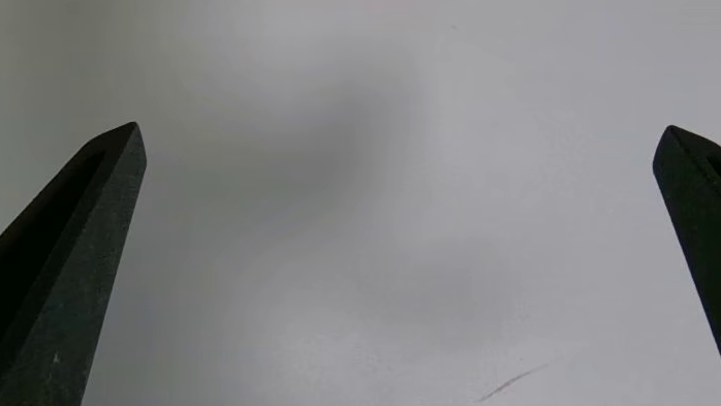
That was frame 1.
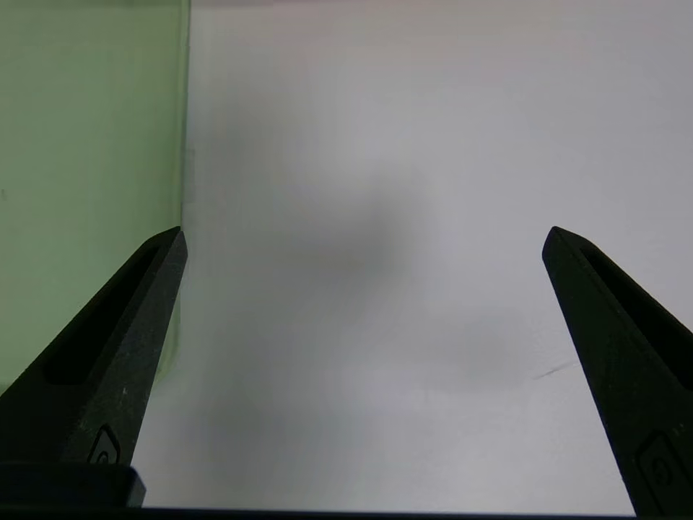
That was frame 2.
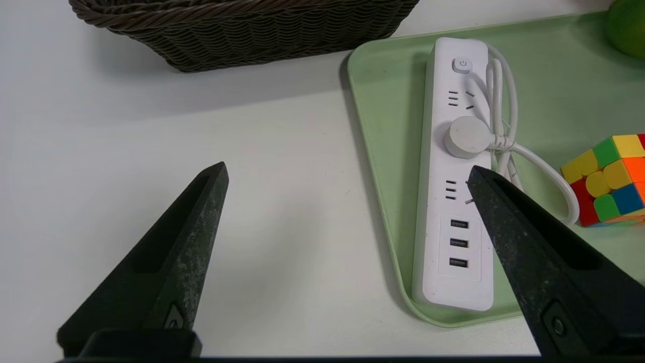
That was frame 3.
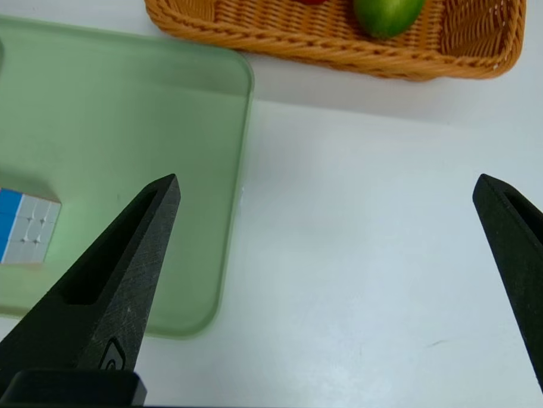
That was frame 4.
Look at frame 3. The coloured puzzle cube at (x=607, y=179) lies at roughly twenty-four centimetres from the camera.
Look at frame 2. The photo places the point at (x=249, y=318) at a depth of twenty-five centimetres.
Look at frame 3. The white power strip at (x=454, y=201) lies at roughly twenty-four centimetres from the camera.
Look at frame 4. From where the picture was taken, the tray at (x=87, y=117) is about thirty-seven centimetres away.
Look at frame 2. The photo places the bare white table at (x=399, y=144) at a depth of twenty-six centimetres.
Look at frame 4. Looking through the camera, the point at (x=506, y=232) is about ten centimetres away.
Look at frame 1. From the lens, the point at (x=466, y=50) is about twenty-six centimetres away.
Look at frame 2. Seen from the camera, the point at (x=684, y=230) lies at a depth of twenty-five centimetres.
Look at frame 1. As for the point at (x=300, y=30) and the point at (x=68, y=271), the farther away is the point at (x=300, y=30).
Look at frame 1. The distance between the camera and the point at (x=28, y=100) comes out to twenty-four centimetres.
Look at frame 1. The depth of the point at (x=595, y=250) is twenty-six centimetres.
